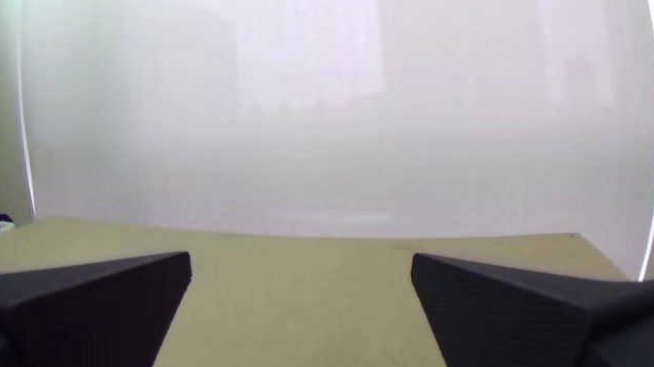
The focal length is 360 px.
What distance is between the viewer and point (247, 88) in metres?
0.698

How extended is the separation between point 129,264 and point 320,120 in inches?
24.48

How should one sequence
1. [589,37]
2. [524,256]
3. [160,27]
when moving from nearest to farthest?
[524,256] → [589,37] → [160,27]

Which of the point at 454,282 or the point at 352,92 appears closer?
the point at 454,282

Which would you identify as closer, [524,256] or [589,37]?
[524,256]

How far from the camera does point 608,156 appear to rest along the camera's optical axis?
558mm

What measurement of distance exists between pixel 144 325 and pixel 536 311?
8.6 cm

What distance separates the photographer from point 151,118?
30.12 inches

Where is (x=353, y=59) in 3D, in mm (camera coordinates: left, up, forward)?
(-52, 233, 640)

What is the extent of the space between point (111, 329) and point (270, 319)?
0.314 meters

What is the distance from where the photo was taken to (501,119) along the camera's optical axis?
1.974 ft

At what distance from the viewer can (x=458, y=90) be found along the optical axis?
23.99 inches

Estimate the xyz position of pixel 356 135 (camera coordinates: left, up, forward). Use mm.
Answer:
(-56, 90, 670)

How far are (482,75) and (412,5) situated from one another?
0.605 feet

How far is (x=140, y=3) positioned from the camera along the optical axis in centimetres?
70.9

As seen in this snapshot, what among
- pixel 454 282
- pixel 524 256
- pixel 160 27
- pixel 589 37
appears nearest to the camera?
pixel 454 282

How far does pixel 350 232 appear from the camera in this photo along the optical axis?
714 millimetres

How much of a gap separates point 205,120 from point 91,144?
401mm

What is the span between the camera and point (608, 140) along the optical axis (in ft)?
1.808

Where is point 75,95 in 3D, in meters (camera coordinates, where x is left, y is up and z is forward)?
(0.722, 0.250, 0.814)

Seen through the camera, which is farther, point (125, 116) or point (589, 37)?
point (125, 116)

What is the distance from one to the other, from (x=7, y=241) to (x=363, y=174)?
2.665 feet

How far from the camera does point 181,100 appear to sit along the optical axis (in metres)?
0.737
